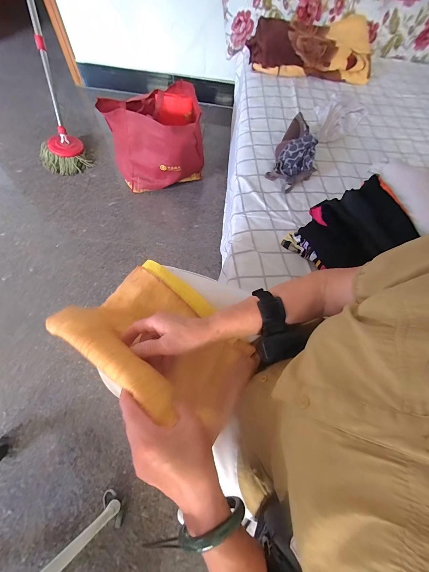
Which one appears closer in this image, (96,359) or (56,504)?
(96,359)

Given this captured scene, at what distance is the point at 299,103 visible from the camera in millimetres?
895

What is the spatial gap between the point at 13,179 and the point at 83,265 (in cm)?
71.0

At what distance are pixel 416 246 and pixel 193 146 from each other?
1.039m

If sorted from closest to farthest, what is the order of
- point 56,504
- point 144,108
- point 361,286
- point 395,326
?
point 395,326
point 361,286
point 56,504
point 144,108

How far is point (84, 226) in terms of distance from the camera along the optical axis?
1072 mm

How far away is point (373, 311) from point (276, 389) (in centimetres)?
12.9

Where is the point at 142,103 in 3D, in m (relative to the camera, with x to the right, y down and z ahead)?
(-0.321, -0.812, 1.041)

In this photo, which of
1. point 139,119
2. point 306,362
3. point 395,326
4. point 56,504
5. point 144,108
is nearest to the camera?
point 395,326

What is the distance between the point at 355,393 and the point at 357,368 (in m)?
0.021

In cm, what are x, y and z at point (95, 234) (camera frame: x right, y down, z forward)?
(-53.7, -23.2, 105.4)

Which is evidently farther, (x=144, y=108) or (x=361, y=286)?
(x=144, y=108)

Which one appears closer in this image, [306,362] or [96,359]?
[306,362]

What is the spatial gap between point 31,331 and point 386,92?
172.6cm

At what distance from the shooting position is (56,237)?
1043mm

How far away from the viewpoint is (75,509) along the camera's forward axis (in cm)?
65.3

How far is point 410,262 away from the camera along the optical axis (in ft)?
0.753

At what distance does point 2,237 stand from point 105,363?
1123mm

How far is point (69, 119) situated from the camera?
1.436 metres

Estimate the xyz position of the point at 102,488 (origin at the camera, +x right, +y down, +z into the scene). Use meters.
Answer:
(-0.321, 0.582, 0.671)

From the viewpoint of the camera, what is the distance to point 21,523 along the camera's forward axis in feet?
2.098

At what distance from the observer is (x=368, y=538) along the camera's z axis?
0.147 meters

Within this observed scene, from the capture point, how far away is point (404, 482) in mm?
143
